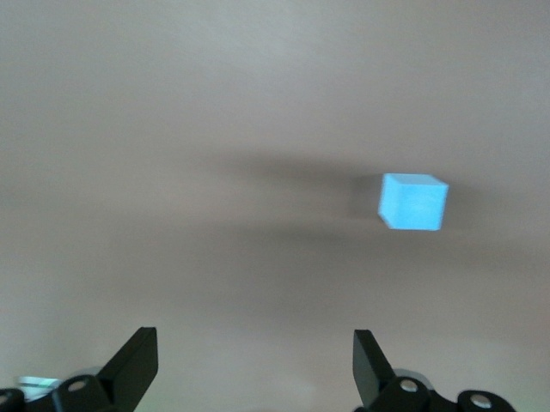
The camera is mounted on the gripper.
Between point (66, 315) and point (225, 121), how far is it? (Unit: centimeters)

41.6 centimeters

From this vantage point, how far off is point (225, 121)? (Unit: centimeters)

43.6 centimeters

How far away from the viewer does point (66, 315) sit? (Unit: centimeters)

54.3 centimeters

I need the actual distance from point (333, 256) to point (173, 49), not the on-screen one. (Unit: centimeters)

35.3 centimeters

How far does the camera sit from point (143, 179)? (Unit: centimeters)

46.5 centimeters

